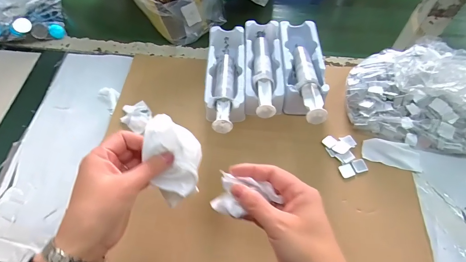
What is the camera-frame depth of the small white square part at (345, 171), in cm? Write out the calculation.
Edges: (343, 164), (349, 177)
True size across the view ≈ 2.3 cm
Apparent size = √((349 - 343)² + (177 - 164)²) = 14 px
Focal length ≈ 270 px
Distance = focal length × true size / apparent size = 270 × 2.3 / 14 = 44.4 cm
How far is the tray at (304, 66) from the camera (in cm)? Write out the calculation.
Edges: (306, 20), (310, 123)
True size across the view ≈ 18.2 cm
Apparent size = √((310 - 306)² + (123 - 20)²) = 103 px
Distance = focal length × true size / apparent size = 270 × 18.2 / 103 = 47.7 cm
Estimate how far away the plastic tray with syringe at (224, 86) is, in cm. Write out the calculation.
Edges: (220, 27), (221, 133)
True size across the view ≈ 19.1 cm
Apparent size = √((221 - 220)² + (133 - 27)²) = 106 px
Distance = focal length × true size / apparent size = 270 × 19.1 / 106 = 48.7 cm
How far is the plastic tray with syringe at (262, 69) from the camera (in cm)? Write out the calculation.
Edges: (265, 24), (265, 118)
True size across the view ≈ 17.3 cm
Apparent size = 118 - 24 = 94 px
Distance = focal length × true size / apparent size = 270 × 17.3 / 94 = 49.7 cm
